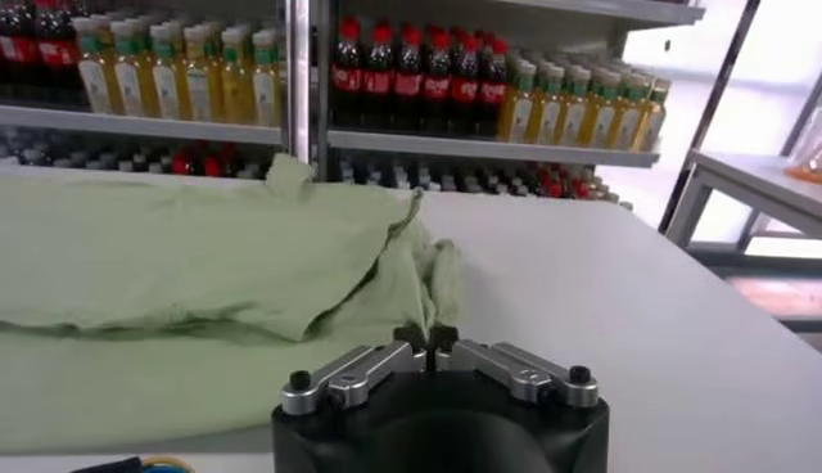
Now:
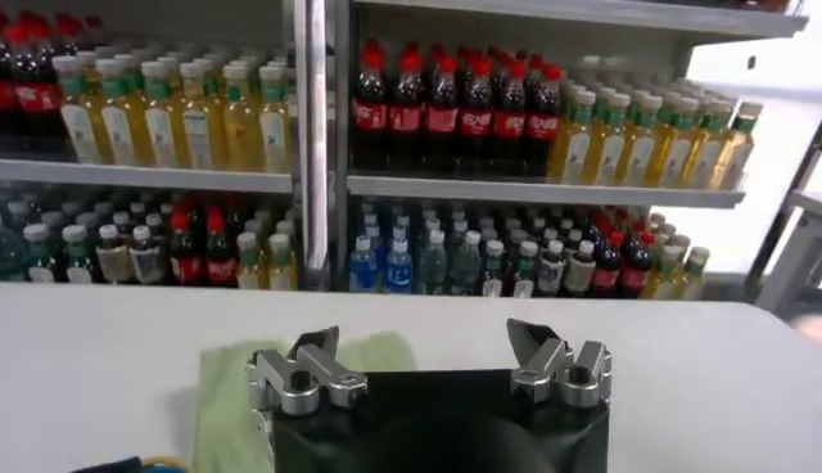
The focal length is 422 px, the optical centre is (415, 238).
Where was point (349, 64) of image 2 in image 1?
[330, 35]
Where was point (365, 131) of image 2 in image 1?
[343, 92]
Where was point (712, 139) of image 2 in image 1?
[632, 108]
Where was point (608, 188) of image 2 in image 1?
[547, 147]
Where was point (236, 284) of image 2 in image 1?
hidden
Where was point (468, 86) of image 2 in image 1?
[430, 57]
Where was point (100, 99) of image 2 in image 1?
[113, 57]
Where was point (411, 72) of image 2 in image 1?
[383, 43]
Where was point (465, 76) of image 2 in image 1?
[428, 49]
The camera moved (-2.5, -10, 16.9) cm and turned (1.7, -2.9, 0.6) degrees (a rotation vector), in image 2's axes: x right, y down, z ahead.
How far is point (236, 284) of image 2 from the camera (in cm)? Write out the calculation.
Match in image 1: hidden, so can't triangulate
Depth by eye ≈ 94.3 cm
